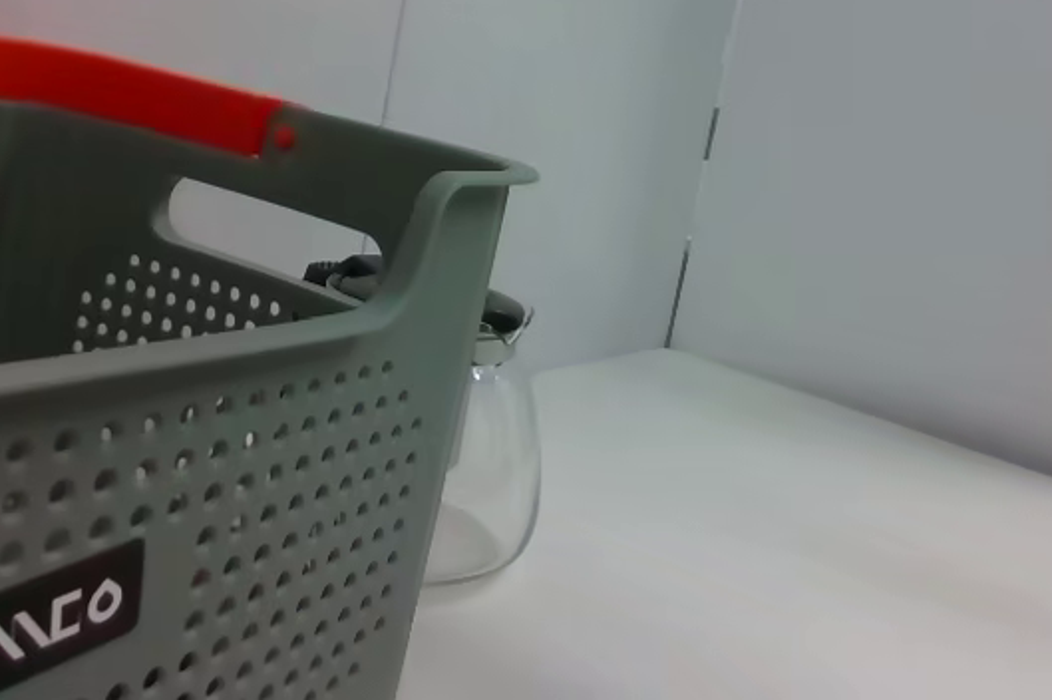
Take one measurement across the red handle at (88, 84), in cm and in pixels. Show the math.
True span ≈ 2.4 cm
Edge pixels: (83, 113), (94, 54)
Span in the image = √((94 - 83)² + (113 - 54)²) = 60 px
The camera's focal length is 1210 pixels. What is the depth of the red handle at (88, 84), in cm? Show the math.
Depth = focal length × true span / span in the image = 1210 × 2.4 / 60 = 48.4 cm
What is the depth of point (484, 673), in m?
0.46
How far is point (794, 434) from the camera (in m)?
0.85
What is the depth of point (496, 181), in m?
0.34
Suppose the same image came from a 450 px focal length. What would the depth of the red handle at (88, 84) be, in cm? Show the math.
Depth = focal length × true span / span in the image = 450 × 2.4 / 60 = 18.0 cm
